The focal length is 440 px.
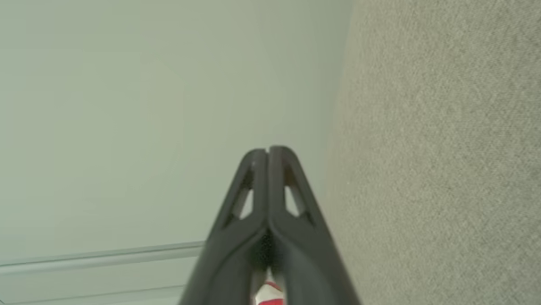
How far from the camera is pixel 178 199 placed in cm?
111.1

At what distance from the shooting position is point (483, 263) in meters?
0.225

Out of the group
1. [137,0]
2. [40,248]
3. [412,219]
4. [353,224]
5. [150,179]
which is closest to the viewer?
[412,219]

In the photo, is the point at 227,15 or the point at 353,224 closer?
the point at 353,224

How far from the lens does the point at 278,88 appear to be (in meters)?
0.890

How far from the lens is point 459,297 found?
0.824ft

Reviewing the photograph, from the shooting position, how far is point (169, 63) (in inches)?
31.95

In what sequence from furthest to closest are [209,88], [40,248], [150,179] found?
1. [40,248]
2. [150,179]
3. [209,88]

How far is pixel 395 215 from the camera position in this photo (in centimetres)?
32.4

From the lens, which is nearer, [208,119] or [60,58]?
[60,58]

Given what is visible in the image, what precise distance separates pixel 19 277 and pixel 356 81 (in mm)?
1182

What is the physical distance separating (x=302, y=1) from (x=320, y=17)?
0.163ft

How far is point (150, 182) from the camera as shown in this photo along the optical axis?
41.38 inches

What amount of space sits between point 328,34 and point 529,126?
660 mm

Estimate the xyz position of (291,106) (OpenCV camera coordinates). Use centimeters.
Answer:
(4.3, -9.5, 93.2)

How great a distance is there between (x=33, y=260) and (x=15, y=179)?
1.103 feet

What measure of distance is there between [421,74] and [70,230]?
1.096m

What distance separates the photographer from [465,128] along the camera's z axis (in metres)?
0.226

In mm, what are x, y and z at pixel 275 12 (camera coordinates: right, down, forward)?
(8, -244, 760)

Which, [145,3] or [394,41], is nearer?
[394,41]

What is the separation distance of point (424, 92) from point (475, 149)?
0.190 ft

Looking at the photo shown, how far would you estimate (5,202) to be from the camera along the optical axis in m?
1.027

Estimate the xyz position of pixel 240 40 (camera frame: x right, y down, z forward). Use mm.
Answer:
(-55, -203, 794)
